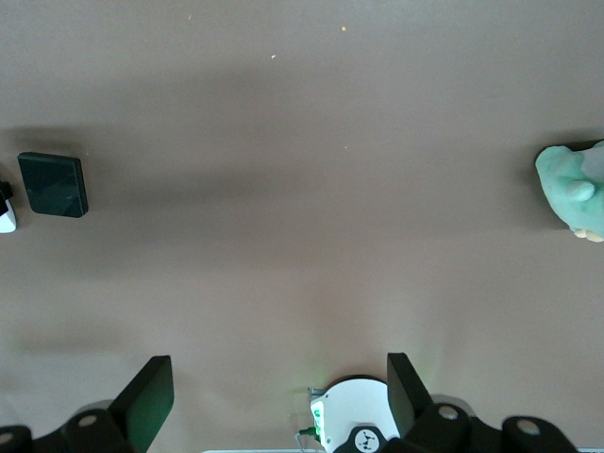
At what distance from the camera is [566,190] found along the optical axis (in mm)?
400

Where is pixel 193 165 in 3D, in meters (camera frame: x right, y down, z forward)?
(-0.145, -0.082, 0.480)

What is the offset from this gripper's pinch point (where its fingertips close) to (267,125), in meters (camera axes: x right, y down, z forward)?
(-0.035, -0.187, 0.288)

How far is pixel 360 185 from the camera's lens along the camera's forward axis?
487mm

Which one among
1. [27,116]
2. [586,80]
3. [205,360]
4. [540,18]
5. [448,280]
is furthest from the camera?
[205,360]

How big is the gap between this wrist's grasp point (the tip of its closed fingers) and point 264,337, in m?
0.486

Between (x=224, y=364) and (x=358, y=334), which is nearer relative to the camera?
(x=358, y=334)

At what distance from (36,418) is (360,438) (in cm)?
68.7

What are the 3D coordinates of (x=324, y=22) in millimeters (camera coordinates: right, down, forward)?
(22, -224, 394)

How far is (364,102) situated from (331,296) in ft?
0.980

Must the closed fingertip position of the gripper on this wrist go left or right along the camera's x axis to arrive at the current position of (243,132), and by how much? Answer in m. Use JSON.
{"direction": "left", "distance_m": 0.065}

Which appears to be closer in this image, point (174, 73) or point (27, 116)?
point (174, 73)

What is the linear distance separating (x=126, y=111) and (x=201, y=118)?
0.093m

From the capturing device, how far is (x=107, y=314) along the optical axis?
615mm

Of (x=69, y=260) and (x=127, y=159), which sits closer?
(x=127, y=159)

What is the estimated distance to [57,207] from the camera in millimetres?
495

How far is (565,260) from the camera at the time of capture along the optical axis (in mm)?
535

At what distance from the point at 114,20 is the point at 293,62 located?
7.93 inches

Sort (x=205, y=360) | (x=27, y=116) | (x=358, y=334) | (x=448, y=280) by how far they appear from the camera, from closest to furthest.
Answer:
(x=27, y=116), (x=448, y=280), (x=358, y=334), (x=205, y=360)

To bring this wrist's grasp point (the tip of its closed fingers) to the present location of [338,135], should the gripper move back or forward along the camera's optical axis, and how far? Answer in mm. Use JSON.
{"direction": "forward", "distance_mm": 291}

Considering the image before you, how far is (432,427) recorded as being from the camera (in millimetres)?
98

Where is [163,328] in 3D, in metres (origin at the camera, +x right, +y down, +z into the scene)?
(-0.242, 0.174, 0.627)

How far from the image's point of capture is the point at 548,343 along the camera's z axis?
0.619 metres

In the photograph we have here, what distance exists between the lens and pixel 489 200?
1.612 ft

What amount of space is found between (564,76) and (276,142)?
344 mm

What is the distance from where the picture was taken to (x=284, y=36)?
15.85 inches

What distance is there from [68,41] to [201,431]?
0.744 m
